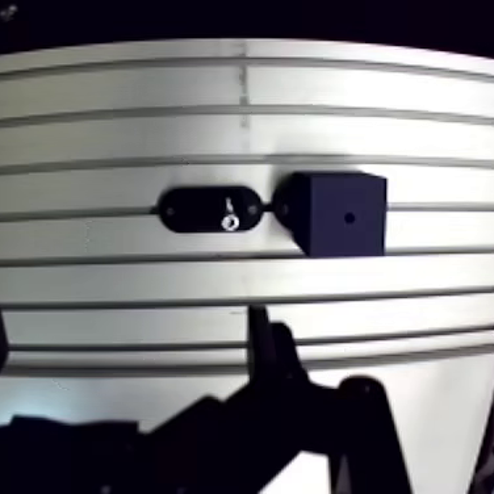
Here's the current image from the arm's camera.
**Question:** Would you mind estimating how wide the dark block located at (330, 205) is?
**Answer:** 7.7 centimeters.

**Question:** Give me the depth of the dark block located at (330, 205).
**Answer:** 44.5 centimeters.

